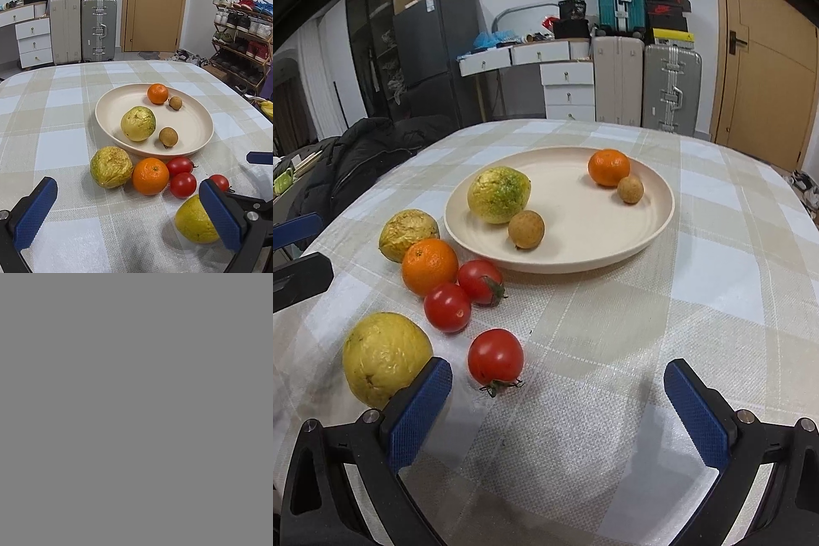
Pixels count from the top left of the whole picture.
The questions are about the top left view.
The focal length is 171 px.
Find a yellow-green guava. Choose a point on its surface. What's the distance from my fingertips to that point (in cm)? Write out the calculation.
Where the fingertips would meet: at (127, 174), depth ≈ 13.1 cm
Yellow-green guava: at (138, 123), depth ≈ 26.4 cm
Forward = object depth − fingertip depth = 26.4 − 13.1 = 13.3 cm
Right of the fingertips ≈ 1.6 cm
Down from the fingertips ≈ -4.4 cm
Distance = √(forward² + right² + down²) = √(13.3² + 1.6² + (-4.4)²) = 14.1 cm
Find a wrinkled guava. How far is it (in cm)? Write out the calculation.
Pixel: (111, 167)
Edge pixels: (102, 147), (119, 186)
Apparent size = √((119 − 102)² + (186 − 147)²) = 43 px
True size ≈ 5.4 cm
Depth = focal length × true size ÷ apparent size = 171 × 5.4 ÷ 43 = 21.5 cm
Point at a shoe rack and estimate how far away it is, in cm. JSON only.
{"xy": [243, 38], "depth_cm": 148.7}
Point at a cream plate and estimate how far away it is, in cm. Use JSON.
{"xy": [199, 119], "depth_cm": 35.2}
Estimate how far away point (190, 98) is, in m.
0.387
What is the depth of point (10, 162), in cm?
23.9
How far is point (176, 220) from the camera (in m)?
0.170
